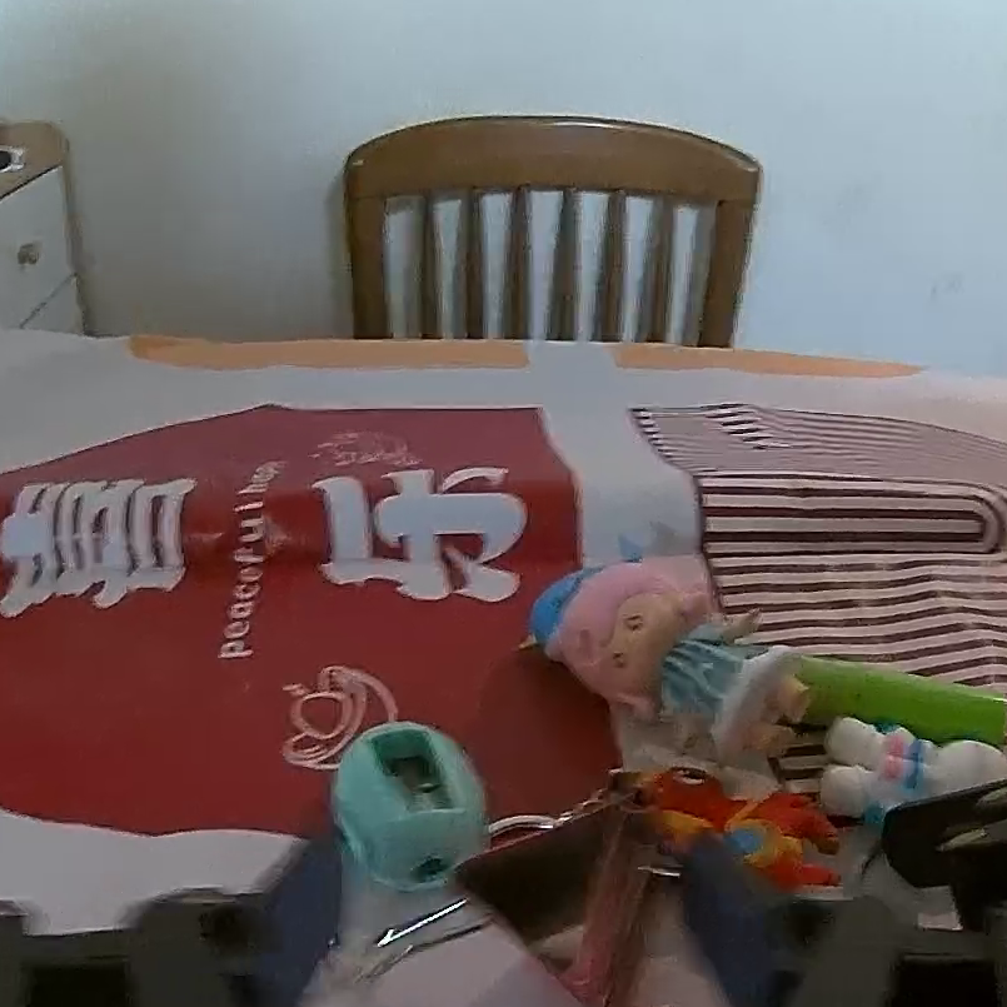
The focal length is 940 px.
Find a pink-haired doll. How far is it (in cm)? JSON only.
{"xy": [637, 631], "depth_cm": 22.2}
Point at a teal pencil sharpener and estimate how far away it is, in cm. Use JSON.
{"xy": [408, 799], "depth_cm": 18.9}
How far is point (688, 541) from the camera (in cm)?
28.7
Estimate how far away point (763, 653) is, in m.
0.209
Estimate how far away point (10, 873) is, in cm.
18.2
